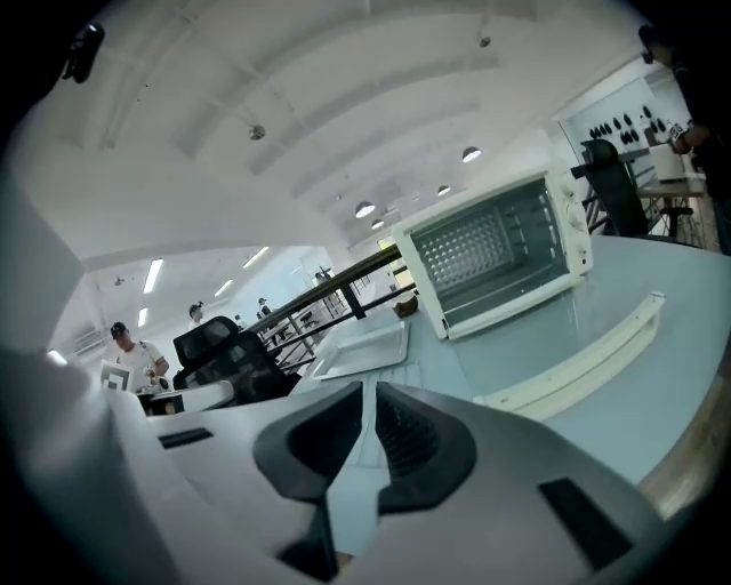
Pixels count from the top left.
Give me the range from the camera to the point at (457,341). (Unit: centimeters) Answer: Approximately 35.2 cm.
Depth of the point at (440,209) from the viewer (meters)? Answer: That's 0.274 m.
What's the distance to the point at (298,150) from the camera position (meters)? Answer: Looks like 2.616 m.
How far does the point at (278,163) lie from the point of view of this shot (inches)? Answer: Depth: 105.9 in.
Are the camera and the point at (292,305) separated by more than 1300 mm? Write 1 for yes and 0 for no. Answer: 0
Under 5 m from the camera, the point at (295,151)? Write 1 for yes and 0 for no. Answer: 1
